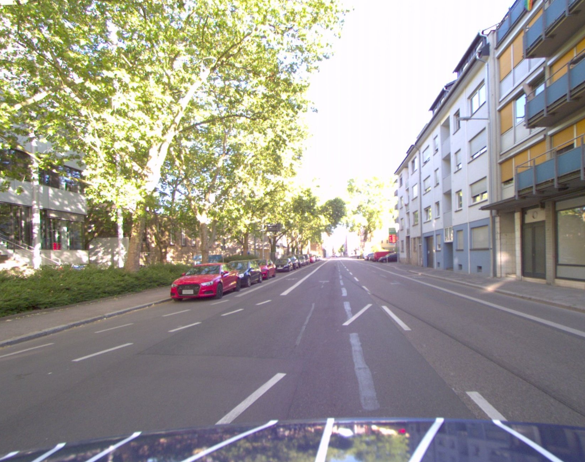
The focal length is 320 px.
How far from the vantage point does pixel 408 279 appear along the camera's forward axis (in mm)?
19140

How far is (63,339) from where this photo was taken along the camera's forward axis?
8.04 meters

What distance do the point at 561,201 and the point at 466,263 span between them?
378 inches

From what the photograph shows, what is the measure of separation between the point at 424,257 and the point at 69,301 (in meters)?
28.2

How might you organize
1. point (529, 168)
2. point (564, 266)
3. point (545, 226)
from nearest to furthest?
point (564, 266) < point (545, 226) < point (529, 168)

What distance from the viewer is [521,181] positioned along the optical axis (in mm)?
11694

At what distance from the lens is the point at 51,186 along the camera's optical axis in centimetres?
2776

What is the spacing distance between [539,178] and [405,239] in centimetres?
2935

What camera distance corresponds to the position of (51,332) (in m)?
8.35

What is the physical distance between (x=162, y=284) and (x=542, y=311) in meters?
16.1

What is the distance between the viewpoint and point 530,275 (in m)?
13.2

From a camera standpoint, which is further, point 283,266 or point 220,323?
point 283,266

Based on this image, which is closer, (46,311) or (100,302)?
(46,311)

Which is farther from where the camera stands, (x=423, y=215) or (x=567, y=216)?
(x=423, y=215)

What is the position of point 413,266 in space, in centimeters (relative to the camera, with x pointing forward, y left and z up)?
(3326, -1328, -383)

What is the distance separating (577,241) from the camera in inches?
450

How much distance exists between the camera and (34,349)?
7.30m

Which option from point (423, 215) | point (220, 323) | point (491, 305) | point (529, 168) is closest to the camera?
point (220, 323)

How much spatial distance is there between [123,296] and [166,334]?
24.7 feet

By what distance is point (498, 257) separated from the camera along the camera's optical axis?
15.8m

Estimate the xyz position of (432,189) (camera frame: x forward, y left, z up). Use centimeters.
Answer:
(2784, -1269, 366)

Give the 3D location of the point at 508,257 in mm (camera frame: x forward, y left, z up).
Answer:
(15454, -11378, -1354)

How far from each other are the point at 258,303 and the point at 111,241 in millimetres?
33920
